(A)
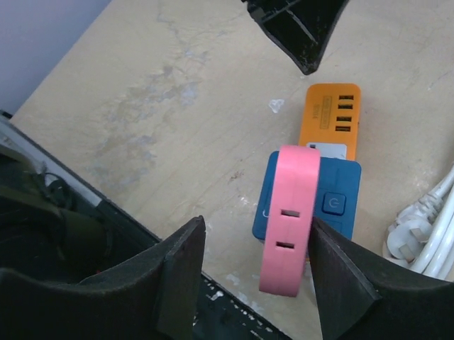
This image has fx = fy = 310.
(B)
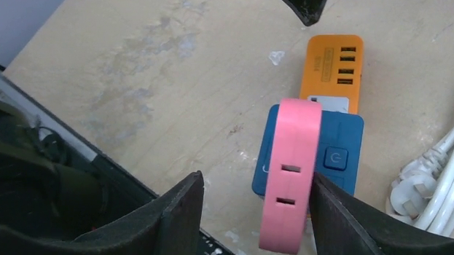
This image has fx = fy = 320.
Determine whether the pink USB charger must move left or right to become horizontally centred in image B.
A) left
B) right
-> A
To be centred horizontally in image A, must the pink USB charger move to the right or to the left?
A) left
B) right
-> A
